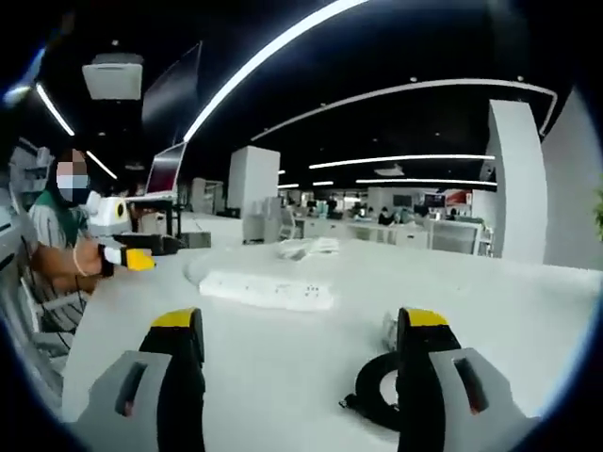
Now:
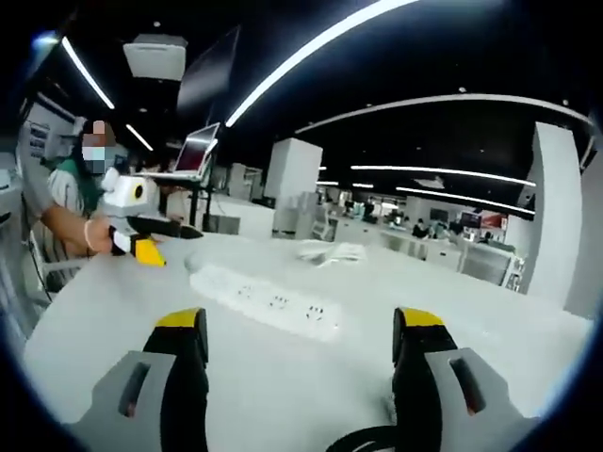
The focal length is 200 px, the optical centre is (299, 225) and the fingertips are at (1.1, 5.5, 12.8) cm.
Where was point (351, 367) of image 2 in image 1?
[345, 331]
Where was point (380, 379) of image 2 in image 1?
[376, 329]
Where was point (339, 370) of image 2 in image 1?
[333, 338]
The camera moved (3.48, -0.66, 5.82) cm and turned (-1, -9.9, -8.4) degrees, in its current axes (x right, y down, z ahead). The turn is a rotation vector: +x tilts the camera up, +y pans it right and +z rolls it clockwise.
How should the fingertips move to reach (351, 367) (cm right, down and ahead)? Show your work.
Match in image 1: (345, 331)
Lens distortion: too large to triangulate
Depth by eye ~ 16.1 cm
Right of the camera ~ 5.3 cm
Down from the camera ~ 14.6 cm
From the fingertips = (right, down, depth) - fingertips = (5.3, 14.6, 16.1) - (1.1, 5.5, 12.8) = (4.2, 9.1, 3.3) cm
Between the fingers? no
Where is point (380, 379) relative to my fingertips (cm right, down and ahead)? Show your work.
Match in image 1: (376, 329)
Lens distortion: too large to triangulate
Depth by eye ~ 14.3 cm
Right of the camera ~ 8.0 cm
Down from the camera ~ 15.4 cm
From the fingertips = (right, down, depth) - fingertips = (8.0, 15.4, 14.3) - (1.1, 5.5, 12.8) = (6.9, 9.9, 1.5) cm
Between the fingers? no
